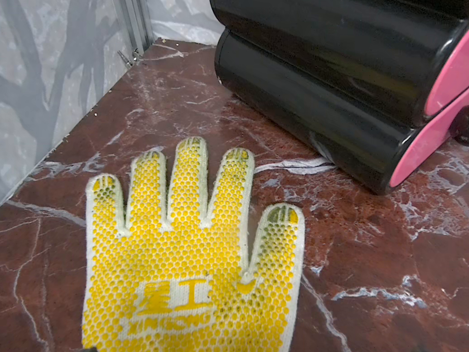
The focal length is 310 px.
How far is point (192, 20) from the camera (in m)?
0.426
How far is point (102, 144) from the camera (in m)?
0.272
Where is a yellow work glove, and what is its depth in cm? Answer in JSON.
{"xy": [188, 323], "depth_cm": 16.7}
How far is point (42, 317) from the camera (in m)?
0.176
